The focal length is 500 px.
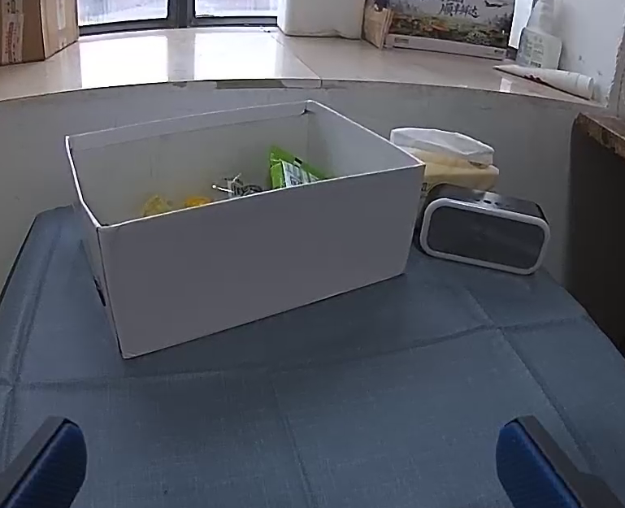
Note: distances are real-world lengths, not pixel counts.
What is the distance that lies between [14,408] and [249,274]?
21.5 centimetres

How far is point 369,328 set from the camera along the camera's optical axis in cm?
42.9

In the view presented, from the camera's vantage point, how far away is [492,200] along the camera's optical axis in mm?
509

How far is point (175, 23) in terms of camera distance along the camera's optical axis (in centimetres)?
104.5

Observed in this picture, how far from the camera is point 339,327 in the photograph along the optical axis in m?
0.43

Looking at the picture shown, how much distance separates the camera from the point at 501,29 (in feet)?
3.20

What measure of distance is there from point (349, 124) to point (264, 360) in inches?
10.80

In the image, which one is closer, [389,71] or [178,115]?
[178,115]

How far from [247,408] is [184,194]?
287 mm

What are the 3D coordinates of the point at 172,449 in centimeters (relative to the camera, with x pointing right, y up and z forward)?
(-9.3, -13.0, 30.8)

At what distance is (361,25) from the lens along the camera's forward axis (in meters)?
0.97

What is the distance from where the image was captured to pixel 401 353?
40.6cm

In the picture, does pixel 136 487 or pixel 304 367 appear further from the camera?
pixel 304 367

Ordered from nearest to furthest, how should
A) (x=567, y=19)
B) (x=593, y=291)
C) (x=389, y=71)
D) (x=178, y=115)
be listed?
(x=178, y=115), (x=389, y=71), (x=567, y=19), (x=593, y=291)

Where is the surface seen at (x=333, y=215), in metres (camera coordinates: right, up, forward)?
(0.017, 0.031, 0.410)

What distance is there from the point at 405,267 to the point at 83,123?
44.3 centimetres

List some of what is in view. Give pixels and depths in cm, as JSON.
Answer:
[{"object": "white open box", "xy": [256, 249], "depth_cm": 38.4}, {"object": "blue-clothed table", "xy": [305, 484], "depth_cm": 29.6}, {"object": "green snack packet", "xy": [291, 171], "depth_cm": 52.6}]

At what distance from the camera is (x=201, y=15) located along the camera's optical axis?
42.29 inches
